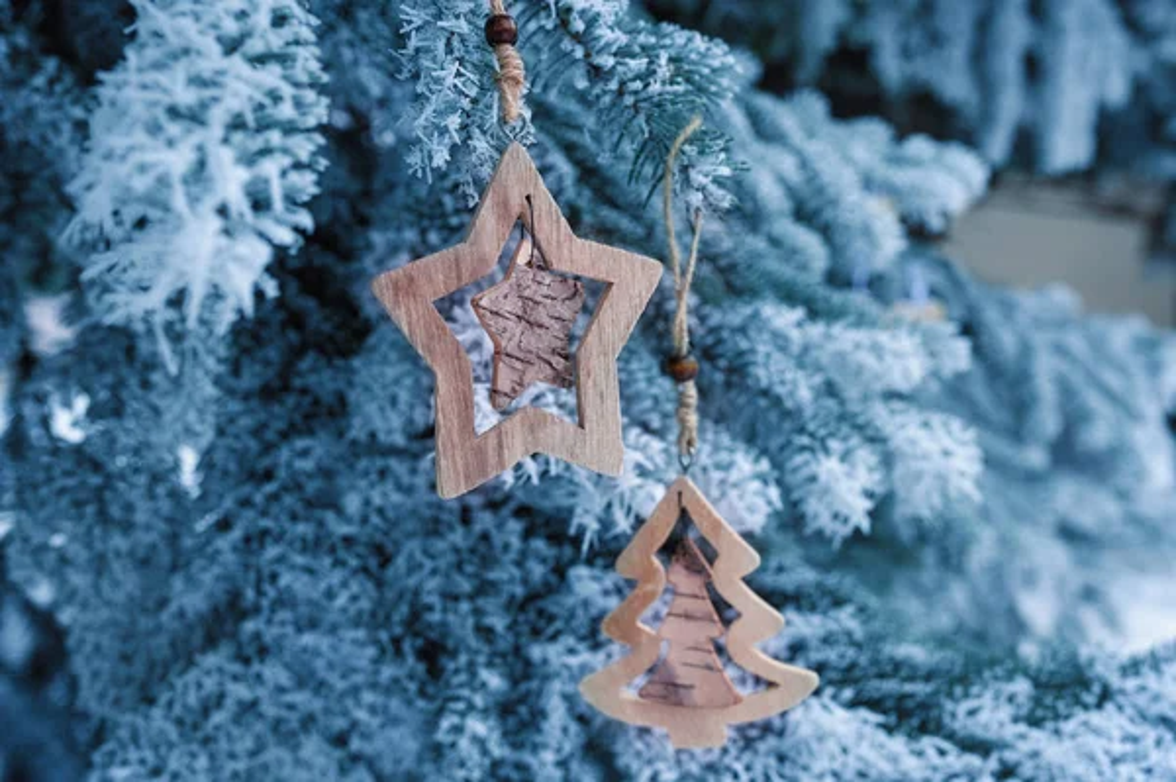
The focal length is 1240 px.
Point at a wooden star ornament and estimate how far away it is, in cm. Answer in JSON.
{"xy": [588, 355], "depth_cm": 34.0}
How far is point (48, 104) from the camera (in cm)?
39.5
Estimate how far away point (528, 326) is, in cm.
33.8
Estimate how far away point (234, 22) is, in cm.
30.5
